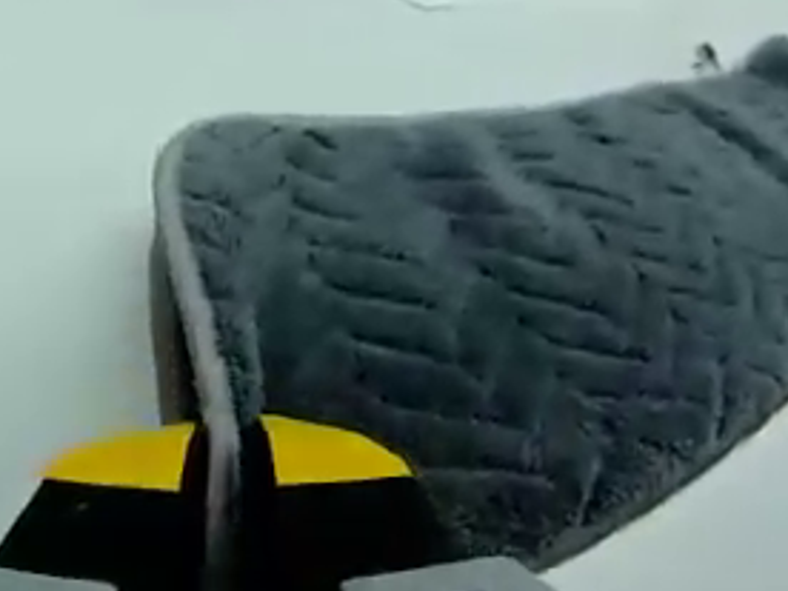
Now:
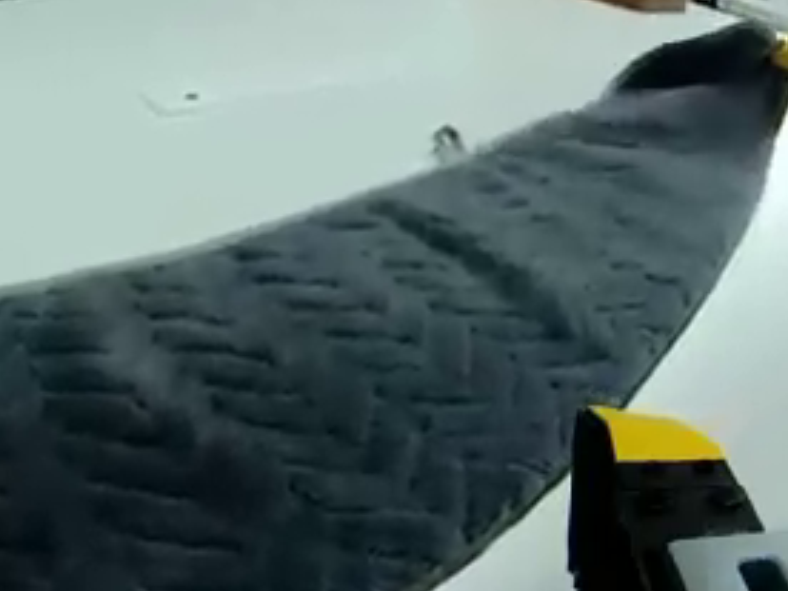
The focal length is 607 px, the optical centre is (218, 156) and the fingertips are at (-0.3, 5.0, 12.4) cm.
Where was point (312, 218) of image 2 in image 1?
[621, 98]
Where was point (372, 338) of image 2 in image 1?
[701, 198]
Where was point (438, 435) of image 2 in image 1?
[765, 281]
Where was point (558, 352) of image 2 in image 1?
out of view
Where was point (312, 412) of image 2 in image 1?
[674, 250]
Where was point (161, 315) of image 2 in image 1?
[527, 156]
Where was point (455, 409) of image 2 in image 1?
[772, 264]
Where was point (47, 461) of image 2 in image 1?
[465, 273]
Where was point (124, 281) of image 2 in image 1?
[479, 125]
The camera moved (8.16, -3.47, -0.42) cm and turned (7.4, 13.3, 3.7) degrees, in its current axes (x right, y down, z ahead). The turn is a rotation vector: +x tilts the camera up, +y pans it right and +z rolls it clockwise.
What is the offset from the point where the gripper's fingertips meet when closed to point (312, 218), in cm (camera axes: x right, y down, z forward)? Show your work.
In image 1: (621, 98)
Lens distortion: too large to triangulate
Depth by eye ~ 28.7 cm
Right of the camera = (x - centre x) * depth / focal length = (312 - 218) * 28.7 / 607 = 4.4 cm
Down from the camera = (y - centre y) * depth / focal length = (218 - 156) * 28.7 / 607 = 2.9 cm
From the fingertips = (right, down, depth) - fingertips = (4.4, 2.9, 28.7) - (-0.3, 5.0, 12.4) = (4.7, -2.1, 16.3) cm
Is that point where the fingertips would close? no
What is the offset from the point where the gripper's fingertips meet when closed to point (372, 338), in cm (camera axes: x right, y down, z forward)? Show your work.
In image 1: (701, 198)
Lens distortion: too large to triangulate
Depth by eye ~ 20.7 cm
Right of the camera ~ 5.6 cm
Down from the camera ~ 6.6 cm
From the fingertips = (right, down, depth) - fingertips = (5.6, 6.6, 20.7) - (-0.3, 5.0, 12.4) = (5.9, 1.6, 8.3) cm
Is that point where the fingertips would close? no
